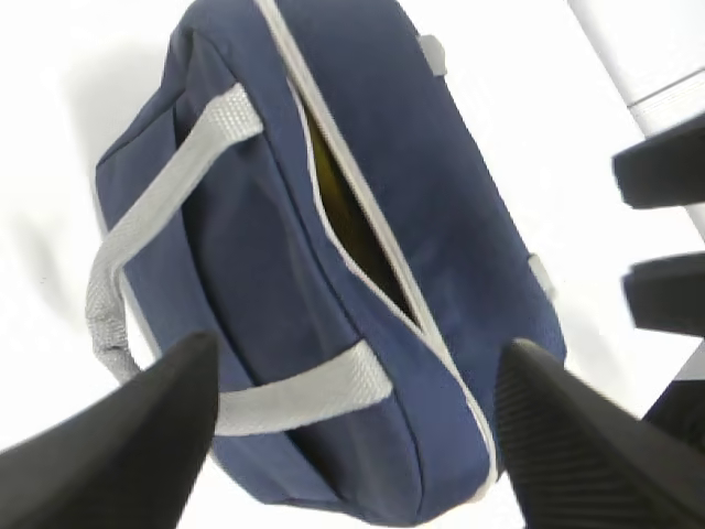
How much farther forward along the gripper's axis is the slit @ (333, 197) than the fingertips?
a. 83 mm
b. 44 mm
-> a
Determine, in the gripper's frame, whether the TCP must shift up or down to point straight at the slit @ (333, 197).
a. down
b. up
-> b
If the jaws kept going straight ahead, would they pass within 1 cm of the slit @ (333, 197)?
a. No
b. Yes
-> a
